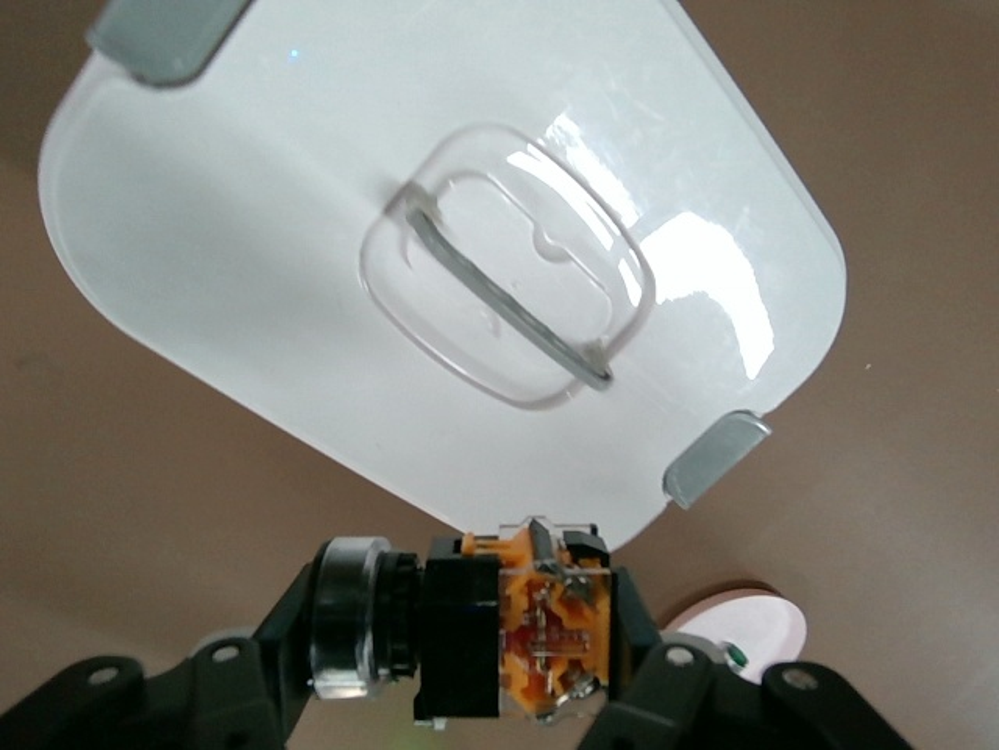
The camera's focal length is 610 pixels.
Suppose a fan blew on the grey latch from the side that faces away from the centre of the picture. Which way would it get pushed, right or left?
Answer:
left
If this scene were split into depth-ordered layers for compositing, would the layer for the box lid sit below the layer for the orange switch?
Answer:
yes
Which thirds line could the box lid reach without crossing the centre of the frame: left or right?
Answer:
left
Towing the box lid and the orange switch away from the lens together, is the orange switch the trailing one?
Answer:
yes
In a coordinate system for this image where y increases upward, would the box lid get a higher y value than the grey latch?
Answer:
yes
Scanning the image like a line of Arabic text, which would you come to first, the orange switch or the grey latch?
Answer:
the grey latch
